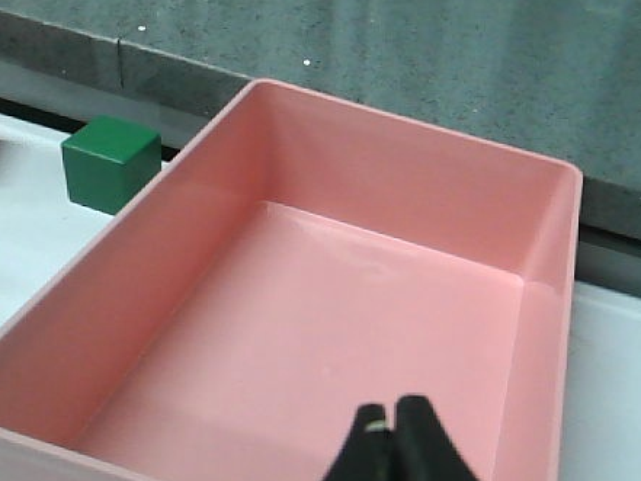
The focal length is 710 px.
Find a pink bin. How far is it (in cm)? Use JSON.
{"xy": [307, 311], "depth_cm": 47.6}
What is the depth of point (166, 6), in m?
0.588
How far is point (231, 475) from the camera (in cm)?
37.6
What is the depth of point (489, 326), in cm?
49.8
